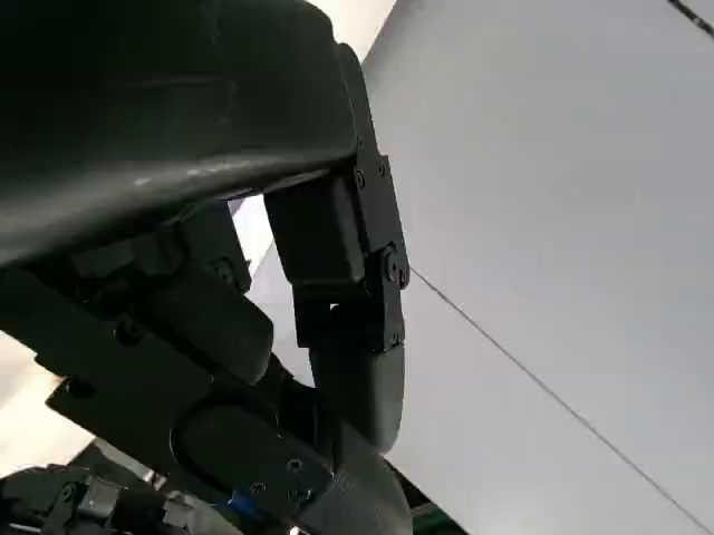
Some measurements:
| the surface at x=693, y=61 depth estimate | 40.5 cm |
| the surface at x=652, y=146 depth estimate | 44.3 cm |
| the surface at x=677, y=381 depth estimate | 53.6 cm |
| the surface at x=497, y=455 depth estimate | 67.8 cm |
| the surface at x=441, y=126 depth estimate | 51.1 cm |
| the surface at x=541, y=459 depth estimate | 65.3 cm |
